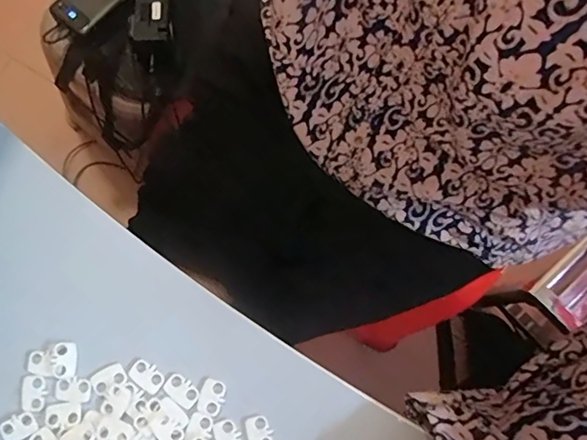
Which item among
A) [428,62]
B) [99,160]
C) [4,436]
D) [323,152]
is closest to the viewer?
[4,436]

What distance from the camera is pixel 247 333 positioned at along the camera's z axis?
0.879 feet

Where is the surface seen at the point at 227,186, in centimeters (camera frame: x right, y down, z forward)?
(-5.9, -3.0, 44.6)

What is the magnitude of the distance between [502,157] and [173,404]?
24.7cm

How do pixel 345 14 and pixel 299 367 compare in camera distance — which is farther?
pixel 345 14

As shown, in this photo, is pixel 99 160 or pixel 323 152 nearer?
pixel 323 152

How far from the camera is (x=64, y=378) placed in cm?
25.2

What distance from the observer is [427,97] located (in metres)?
0.344

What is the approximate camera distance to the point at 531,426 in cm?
24.1

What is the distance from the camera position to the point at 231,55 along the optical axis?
1.439 feet

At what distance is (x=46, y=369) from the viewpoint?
25.2 centimetres

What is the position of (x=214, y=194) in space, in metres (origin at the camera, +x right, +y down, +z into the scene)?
(-0.071, -0.023, 0.447)

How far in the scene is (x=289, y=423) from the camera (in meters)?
0.258

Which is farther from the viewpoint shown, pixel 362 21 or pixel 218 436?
pixel 362 21

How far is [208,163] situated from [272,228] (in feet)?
0.262

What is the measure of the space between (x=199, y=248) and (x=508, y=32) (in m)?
0.291

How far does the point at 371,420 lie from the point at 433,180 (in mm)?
185

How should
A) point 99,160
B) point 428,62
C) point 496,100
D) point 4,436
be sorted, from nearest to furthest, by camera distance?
point 4,436, point 496,100, point 428,62, point 99,160

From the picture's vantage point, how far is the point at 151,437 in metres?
0.249

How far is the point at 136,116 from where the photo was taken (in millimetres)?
718

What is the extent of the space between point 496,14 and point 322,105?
14.1cm

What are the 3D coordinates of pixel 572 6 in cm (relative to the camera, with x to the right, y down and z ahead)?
(11.0, -8.5, 22.2)

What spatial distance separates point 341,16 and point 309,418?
23.6cm
